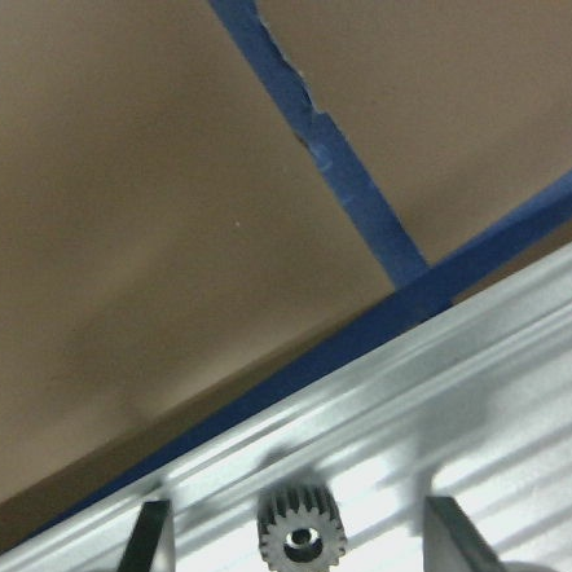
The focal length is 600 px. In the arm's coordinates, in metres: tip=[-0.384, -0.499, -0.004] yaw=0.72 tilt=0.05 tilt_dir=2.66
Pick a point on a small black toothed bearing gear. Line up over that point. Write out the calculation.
Small black toothed bearing gear: pixel (303, 540)
Where the gripper would land: (298, 531)
Error right in the image ≈ 0.001 m
Error up in the image ≈ 0.003 m
Image right, in the arm's axes = (cos(yaw), sin(yaw)) = (cos(0.72), sin(0.72)) = (0.752, 0.659)
Image up, in the arm's axes = (-sin(yaw), cos(yaw)) = (-0.659, 0.752)
Move = error right * image right + error up * image up = 0.001 * (0.752, 0.659) + 0.003 * (-0.659, 0.752) = (-0.001, 0.003) m
Goal = tip + move = (-0.384, -0.499) + (-0.001, 0.003) = (-0.385, -0.496) m
Length of the move = sqrt((-0.001)^2 + 0.003^2) = 0.003 m
Lined up to begin with (within 0.02 m)? 0.003 < 0.02, so yes
